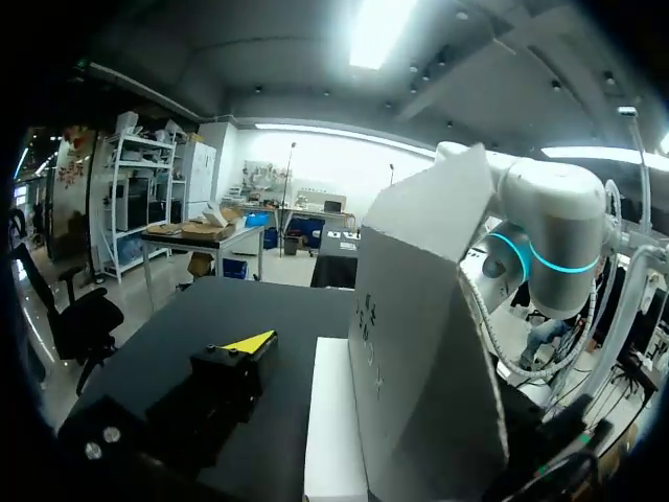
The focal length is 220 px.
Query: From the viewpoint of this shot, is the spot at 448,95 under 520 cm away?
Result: yes
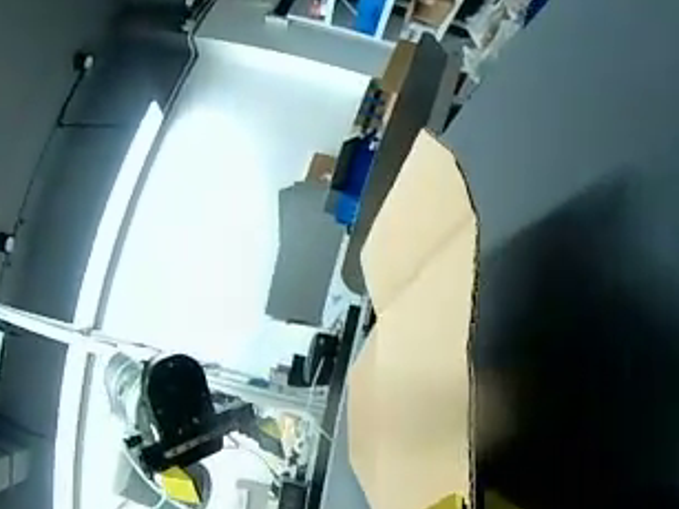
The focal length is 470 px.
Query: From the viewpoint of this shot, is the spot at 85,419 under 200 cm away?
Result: no
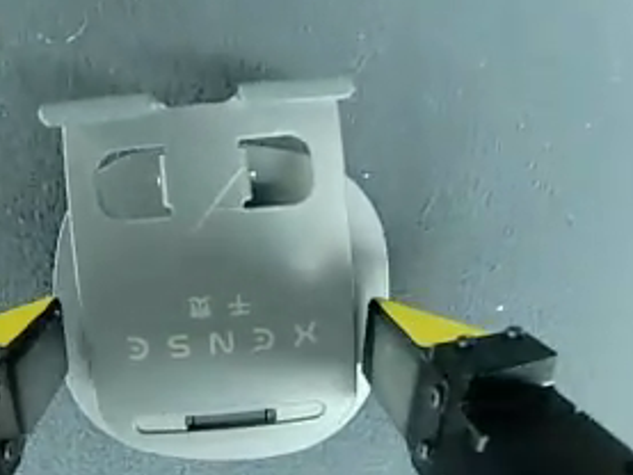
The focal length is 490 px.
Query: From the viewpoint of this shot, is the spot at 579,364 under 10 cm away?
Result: no
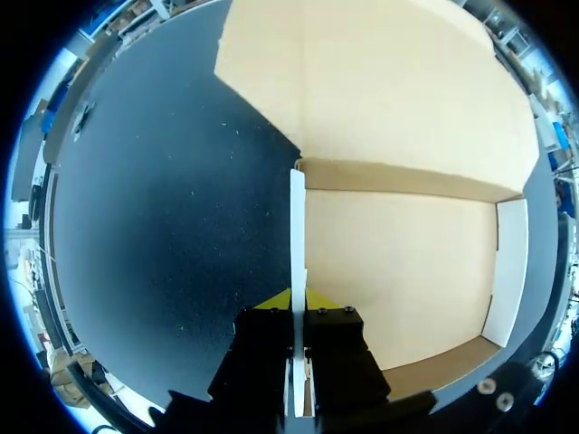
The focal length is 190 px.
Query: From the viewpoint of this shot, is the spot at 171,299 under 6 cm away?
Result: no
